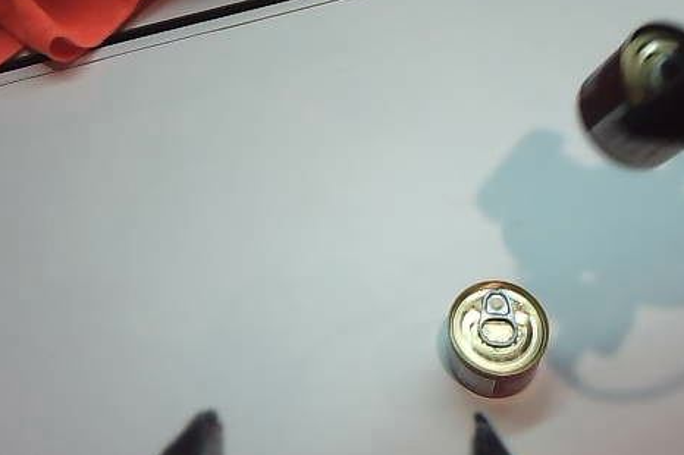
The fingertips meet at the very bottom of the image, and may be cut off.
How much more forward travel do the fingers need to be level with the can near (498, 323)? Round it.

21 centimetres

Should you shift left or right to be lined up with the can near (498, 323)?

right

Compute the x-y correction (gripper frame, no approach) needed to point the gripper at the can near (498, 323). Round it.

6 centimetres to the right / 17 centimetres down

